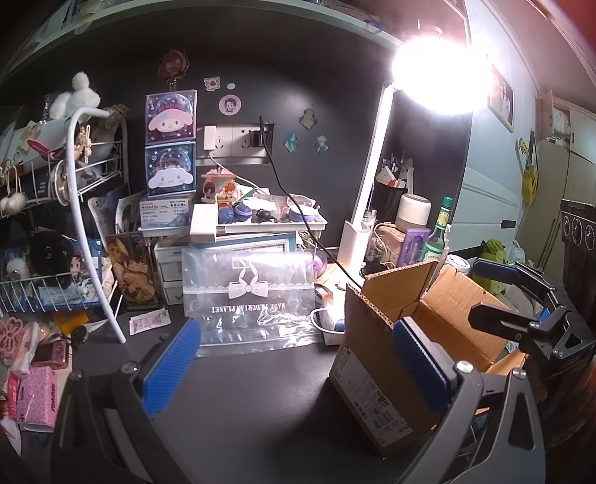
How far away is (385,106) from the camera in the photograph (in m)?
0.352

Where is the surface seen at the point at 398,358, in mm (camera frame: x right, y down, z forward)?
(83, 87, 157)

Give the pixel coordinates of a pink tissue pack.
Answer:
[34, 398]

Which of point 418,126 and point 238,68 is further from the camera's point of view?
point 418,126

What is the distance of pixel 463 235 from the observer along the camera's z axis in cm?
77.9

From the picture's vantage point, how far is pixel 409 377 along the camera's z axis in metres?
0.148

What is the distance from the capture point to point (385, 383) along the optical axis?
0.181 metres

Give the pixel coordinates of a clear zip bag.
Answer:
(253, 294)

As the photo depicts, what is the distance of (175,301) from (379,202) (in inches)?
22.92

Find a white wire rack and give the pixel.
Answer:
(56, 223)

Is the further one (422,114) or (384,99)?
(422,114)

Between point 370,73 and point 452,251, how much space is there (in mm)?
727

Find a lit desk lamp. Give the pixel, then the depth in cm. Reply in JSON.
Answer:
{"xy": [367, 194], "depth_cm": 46.4}

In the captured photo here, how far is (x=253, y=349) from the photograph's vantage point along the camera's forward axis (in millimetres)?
336

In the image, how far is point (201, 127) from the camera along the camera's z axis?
423 millimetres

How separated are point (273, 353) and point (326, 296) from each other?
0.139m

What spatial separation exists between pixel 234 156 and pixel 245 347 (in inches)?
16.50

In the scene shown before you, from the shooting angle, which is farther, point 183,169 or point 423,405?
point 183,169

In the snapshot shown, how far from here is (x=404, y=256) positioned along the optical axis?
555 millimetres

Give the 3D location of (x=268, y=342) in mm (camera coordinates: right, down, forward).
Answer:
(-45, 148, 348)

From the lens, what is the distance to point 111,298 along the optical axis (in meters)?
0.332
